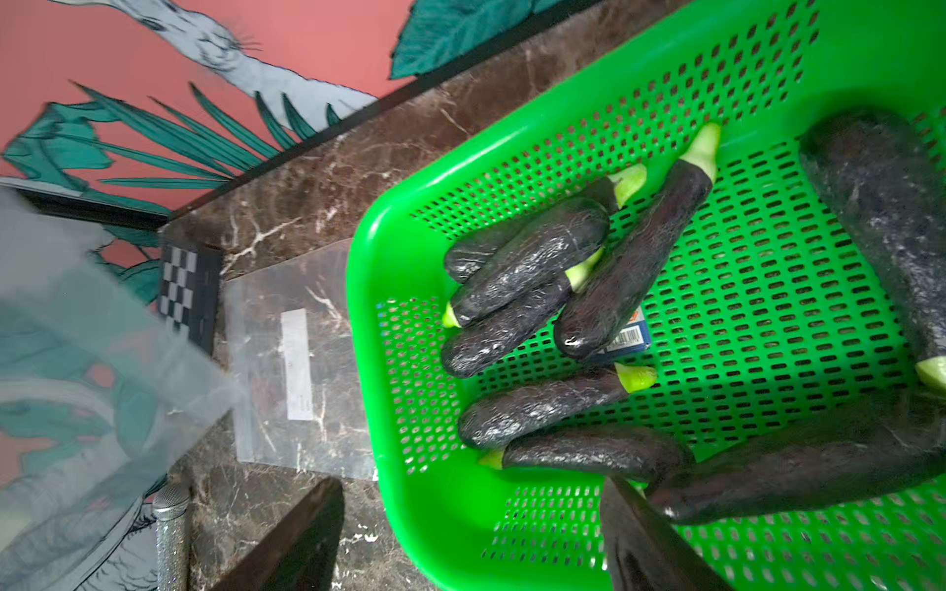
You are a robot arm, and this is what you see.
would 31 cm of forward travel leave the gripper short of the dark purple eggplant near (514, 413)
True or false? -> False.
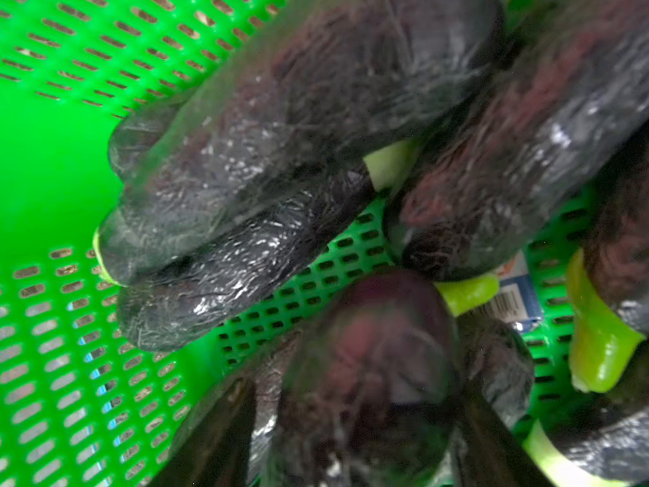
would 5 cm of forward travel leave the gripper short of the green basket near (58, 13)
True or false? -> False.
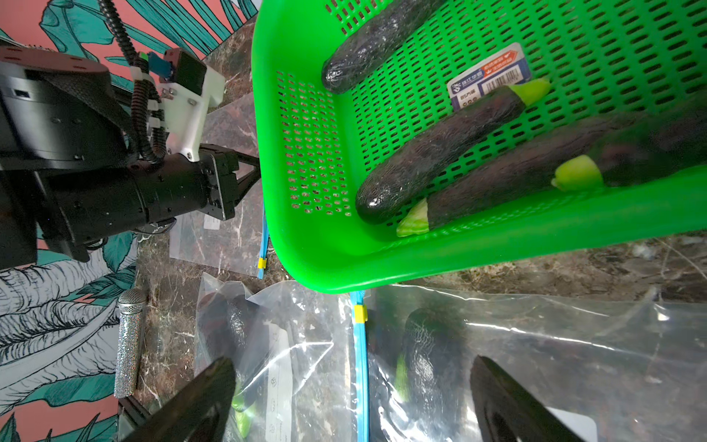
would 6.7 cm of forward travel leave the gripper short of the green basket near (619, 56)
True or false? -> True.
